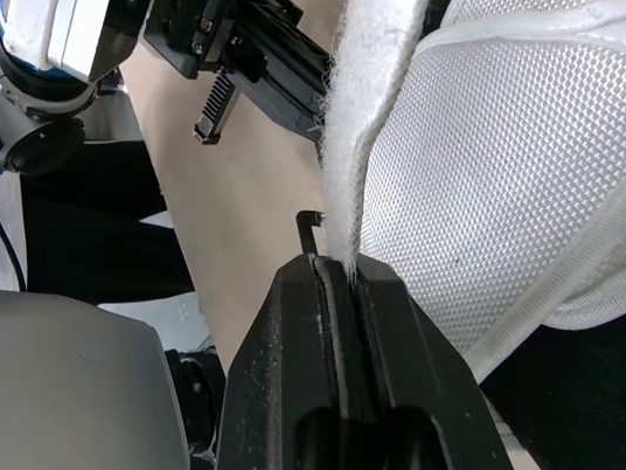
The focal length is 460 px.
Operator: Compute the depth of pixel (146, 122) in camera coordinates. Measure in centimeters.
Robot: roughly 39.1 cm
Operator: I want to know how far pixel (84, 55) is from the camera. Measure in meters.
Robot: roughly 0.147 m
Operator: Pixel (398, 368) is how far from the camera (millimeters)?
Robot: roughly 61 mm
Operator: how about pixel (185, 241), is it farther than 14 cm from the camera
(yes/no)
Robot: yes
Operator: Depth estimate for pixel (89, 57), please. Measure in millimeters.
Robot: roughly 147 mm
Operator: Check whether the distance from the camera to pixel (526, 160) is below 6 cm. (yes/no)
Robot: no
